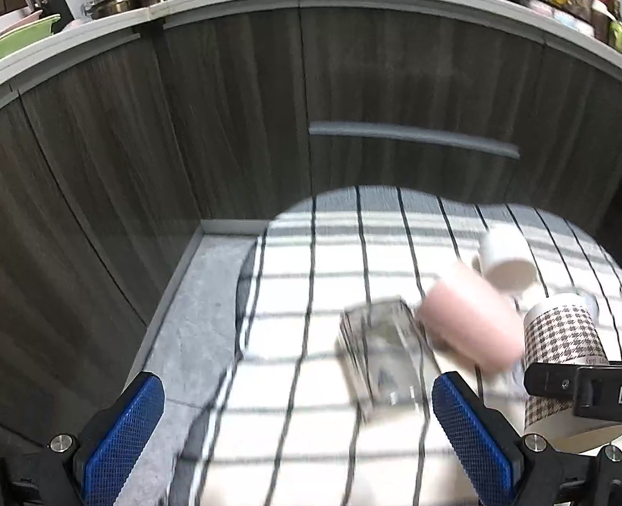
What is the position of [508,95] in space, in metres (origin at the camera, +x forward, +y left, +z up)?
(0.646, -0.502, 0.412)

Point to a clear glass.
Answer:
(381,357)

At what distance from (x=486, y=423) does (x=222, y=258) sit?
107.1 centimetres

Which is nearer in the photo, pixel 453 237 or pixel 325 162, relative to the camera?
pixel 453 237

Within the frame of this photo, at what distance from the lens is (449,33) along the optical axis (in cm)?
57.4

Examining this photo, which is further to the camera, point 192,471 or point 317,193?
point 317,193

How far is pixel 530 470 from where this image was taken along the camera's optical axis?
2.02 inches

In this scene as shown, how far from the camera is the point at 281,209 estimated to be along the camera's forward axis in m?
1.02

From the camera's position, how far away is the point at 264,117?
80.8 cm

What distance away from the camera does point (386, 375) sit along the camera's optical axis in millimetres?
276

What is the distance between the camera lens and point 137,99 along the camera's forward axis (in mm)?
648

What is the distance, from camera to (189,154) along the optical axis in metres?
0.91

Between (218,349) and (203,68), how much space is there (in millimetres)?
755

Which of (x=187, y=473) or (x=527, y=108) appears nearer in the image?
(x=187, y=473)

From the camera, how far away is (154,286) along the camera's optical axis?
812 mm

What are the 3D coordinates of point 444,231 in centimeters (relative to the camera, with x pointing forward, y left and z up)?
(41.9, -18.2, 3.2)

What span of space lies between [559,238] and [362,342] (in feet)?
1.31

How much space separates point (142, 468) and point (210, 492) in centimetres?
60.7
